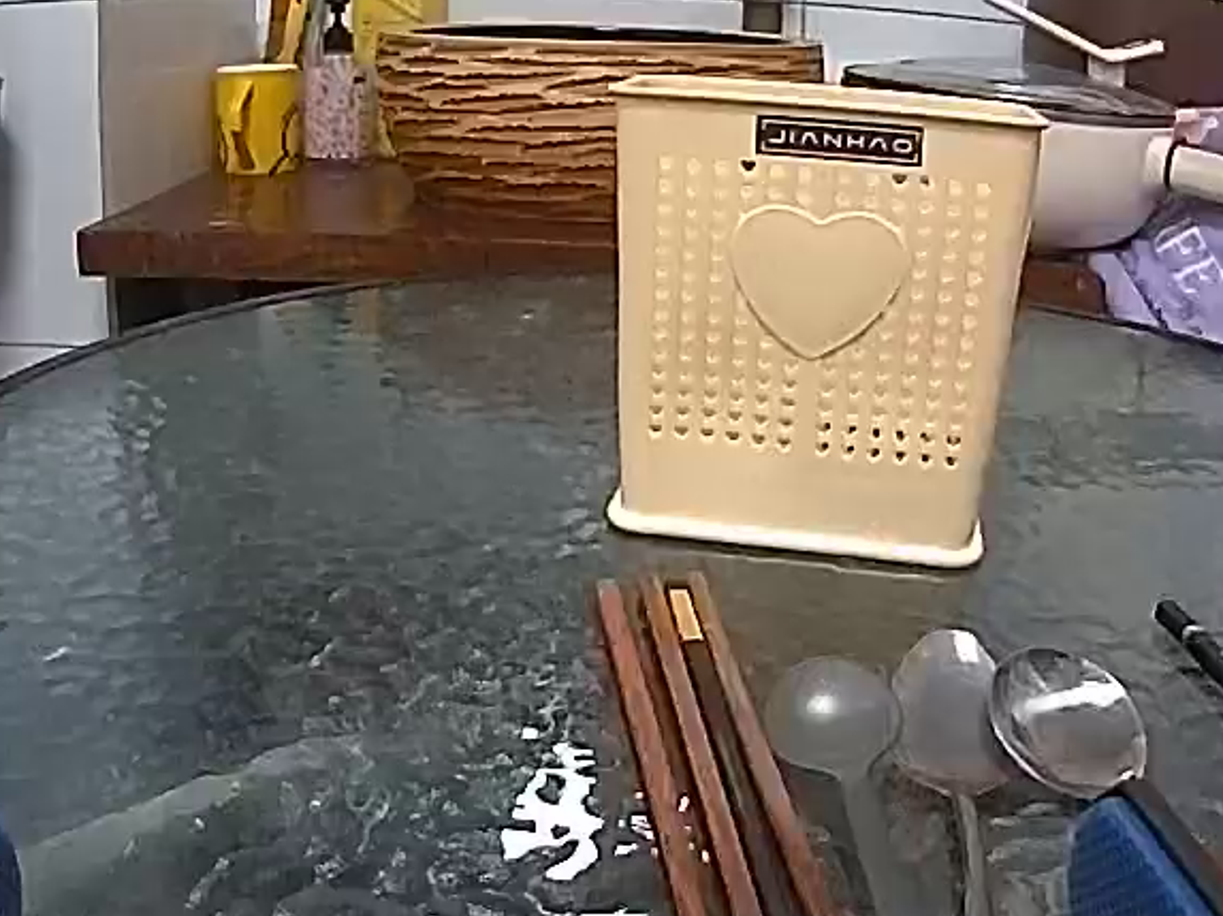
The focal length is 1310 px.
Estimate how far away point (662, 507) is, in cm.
46.4
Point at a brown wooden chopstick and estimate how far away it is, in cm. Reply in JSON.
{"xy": [615, 622], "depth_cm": 39.2}
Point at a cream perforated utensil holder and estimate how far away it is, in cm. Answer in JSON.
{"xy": [818, 246], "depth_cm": 41.6}
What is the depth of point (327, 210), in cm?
107.3
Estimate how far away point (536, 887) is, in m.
0.281
